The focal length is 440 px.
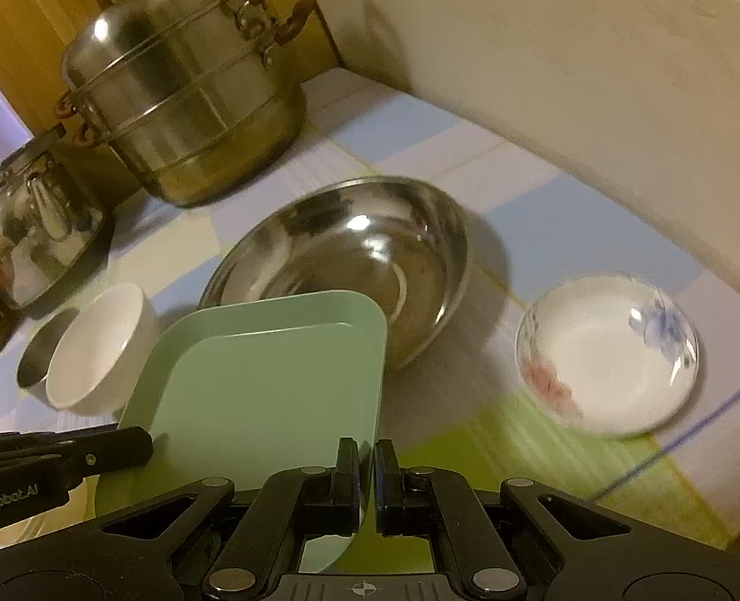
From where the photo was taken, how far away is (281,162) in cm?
53.9

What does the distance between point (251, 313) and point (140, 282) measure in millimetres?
358

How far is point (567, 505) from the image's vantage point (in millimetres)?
75

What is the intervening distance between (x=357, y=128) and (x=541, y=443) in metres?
0.43

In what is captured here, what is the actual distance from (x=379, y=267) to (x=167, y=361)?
0.18 m

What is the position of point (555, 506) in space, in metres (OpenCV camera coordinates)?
(0.037, 0.040, 0.077)

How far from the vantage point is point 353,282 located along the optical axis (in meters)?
0.34

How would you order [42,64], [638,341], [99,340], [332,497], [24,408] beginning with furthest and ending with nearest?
[42,64], [24,408], [99,340], [638,341], [332,497]

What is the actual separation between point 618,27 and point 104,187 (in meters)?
0.76

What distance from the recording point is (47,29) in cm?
46.9

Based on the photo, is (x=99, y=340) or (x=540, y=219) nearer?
(x=540, y=219)

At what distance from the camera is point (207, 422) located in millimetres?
180

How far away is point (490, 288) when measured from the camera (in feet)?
0.98

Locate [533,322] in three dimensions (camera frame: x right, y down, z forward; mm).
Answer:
(95, 11, 250)

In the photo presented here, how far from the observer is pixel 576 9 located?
0.23m

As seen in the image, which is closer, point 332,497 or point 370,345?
point 332,497

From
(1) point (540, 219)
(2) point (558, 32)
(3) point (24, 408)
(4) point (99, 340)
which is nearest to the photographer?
(2) point (558, 32)

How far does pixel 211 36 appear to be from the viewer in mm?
403

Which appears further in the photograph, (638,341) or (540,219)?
(540,219)

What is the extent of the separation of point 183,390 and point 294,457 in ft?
0.24

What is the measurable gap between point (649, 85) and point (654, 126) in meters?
0.03

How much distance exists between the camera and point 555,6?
0.24 metres

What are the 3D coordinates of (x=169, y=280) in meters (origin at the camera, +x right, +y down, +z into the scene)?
(-0.220, -0.025, 0.461)
